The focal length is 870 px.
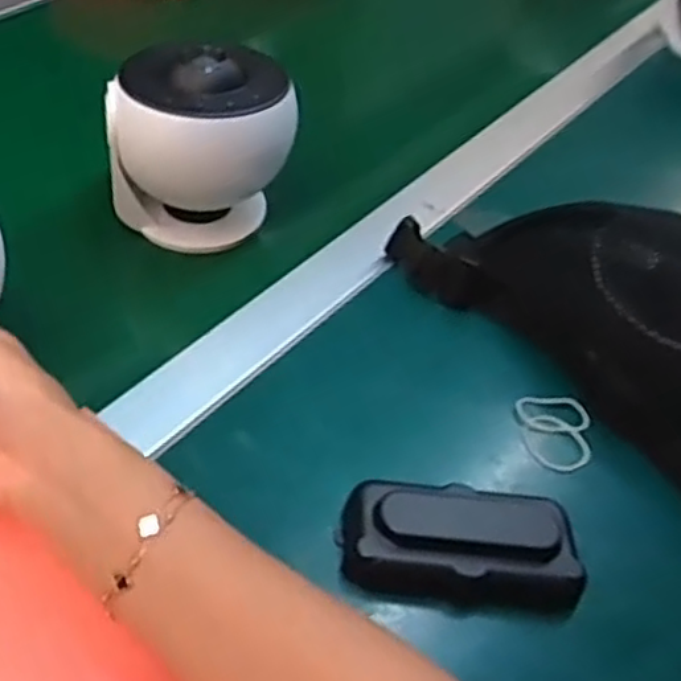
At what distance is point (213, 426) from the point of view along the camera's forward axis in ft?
1.495

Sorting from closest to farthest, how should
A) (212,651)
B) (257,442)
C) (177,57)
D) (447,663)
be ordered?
(212,651), (447,663), (257,442), (177,57)

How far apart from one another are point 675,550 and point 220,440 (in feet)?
0.745

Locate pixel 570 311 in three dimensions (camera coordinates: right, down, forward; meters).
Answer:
(0.132, -0.018, 0.531)

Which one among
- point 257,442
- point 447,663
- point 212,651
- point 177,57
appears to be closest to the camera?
point 212,651

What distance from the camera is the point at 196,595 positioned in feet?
1.079

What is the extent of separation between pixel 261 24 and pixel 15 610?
2.586 ft

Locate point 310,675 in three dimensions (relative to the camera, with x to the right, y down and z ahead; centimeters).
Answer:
(-1.2, 11.7, 31.9)

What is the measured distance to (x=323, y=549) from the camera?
0.431m

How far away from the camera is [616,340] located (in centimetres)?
52.0

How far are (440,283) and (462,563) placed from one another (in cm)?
19.5

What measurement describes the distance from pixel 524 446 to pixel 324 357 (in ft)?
0.382

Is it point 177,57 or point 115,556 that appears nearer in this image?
point 115,556

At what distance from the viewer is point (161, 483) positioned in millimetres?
347

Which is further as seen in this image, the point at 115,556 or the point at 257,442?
the point at 257,442

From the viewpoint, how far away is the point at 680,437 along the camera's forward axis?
493mm

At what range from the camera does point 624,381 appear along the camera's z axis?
0.512m

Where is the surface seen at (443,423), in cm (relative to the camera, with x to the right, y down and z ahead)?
(5.5, 4.5, 49.9)

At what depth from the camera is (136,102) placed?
19.51 inches

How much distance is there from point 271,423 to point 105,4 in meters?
0.572

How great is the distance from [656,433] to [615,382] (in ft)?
0.110

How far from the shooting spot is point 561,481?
1.558 feet
